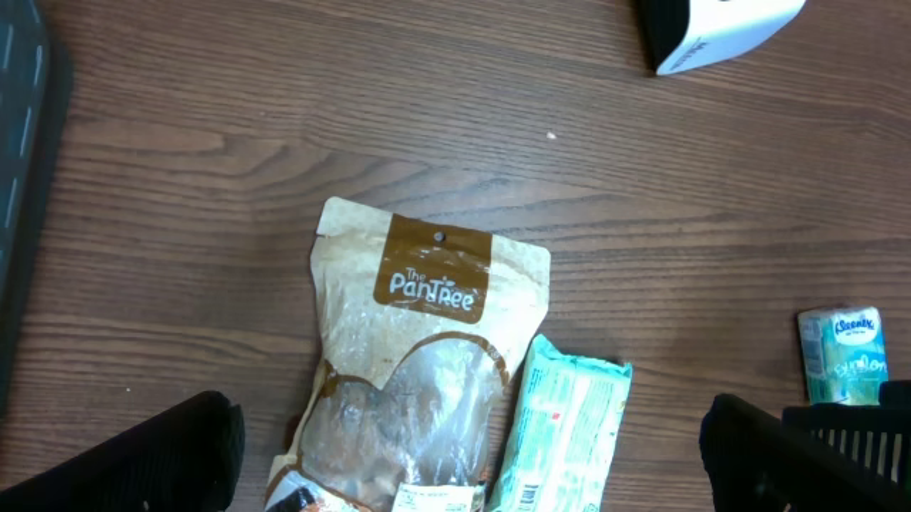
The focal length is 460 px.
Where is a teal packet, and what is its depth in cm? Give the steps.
Location: (561, 443)
Opposite edges: (514, 422), (613, 448)
Size in the image = sqrt((613 - 514)^2 + (448 - 422)^2) = 102 px
True size: about 7.2 cm
Distance from the camera = focal length * true size / size in the image = 460 * 7.2 / 102 = 32.5 cm
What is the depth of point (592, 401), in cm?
30.6
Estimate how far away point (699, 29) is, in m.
0.284
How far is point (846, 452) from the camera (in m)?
0.216
